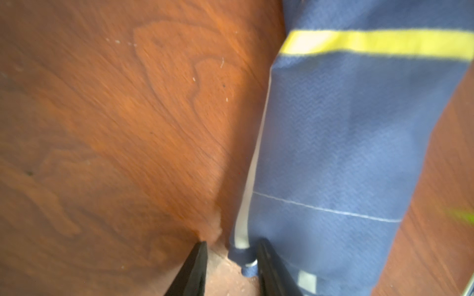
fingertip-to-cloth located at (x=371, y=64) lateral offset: right: 2.4 in
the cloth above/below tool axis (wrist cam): up: 3.4 in
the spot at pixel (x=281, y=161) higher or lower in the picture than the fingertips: higher
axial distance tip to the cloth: 0.8 in
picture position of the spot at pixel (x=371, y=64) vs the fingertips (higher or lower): higher
